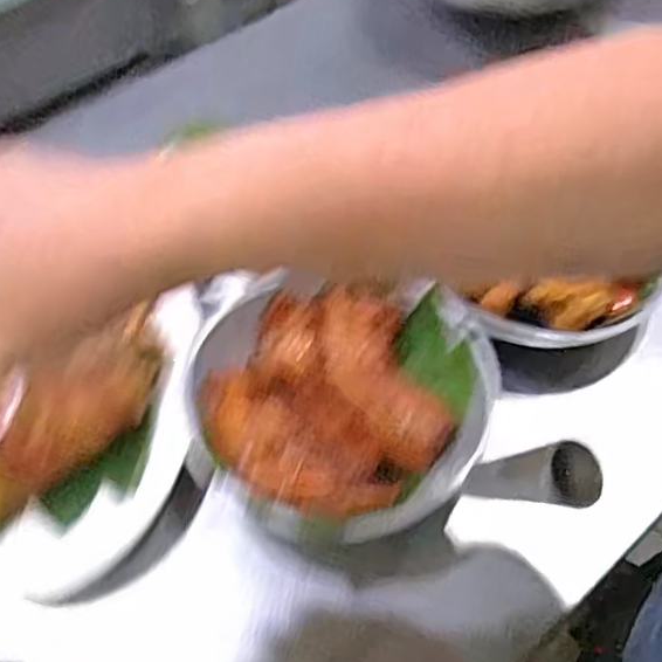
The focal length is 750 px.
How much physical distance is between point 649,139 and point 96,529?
383mm

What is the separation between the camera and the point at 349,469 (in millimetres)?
484

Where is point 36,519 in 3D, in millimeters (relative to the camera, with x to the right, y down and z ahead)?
(-190, 123, 481)

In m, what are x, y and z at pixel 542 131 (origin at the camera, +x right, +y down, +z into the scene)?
(0.073, -0.068, 0.271)

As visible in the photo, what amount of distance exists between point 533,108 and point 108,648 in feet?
1.238

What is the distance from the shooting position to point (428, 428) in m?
0.501

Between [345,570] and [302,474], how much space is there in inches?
2.67

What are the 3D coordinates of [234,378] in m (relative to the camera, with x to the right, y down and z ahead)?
(-0.065, 0.033, 0.509)

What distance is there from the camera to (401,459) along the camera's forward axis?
490 mm

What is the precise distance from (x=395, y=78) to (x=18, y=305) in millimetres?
755

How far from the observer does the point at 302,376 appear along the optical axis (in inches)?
20.28

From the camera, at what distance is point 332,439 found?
0.497 m

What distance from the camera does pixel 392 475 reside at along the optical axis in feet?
1.588

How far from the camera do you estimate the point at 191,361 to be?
50.4cm

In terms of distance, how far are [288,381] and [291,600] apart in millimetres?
146

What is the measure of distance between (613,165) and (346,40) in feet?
2.239

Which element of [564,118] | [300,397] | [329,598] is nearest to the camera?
[564,118]

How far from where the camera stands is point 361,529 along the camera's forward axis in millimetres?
440

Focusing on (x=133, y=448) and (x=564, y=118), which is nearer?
(x=564, y=118)

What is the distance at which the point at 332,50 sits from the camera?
90.0cm

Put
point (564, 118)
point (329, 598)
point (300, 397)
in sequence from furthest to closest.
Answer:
point (300, 397), point (329, 598), point (564, 118)

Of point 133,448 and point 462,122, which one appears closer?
point 462,122

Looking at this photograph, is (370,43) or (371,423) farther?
(370,43)
